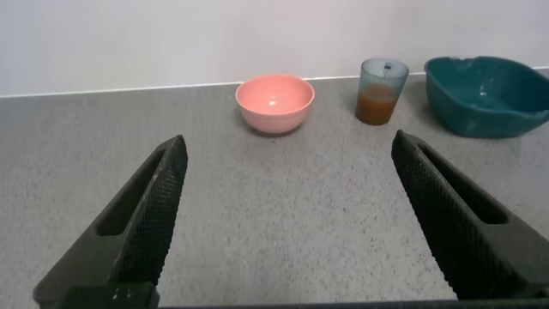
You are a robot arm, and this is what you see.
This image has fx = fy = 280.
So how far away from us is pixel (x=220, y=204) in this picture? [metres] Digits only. 0.426
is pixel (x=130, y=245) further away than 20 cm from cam No.
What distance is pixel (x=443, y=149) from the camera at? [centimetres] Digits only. 50.3
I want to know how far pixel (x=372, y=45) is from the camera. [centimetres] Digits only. 66.5
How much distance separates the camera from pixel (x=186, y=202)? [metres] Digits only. 0.430
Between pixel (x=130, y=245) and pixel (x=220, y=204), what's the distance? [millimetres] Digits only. 359
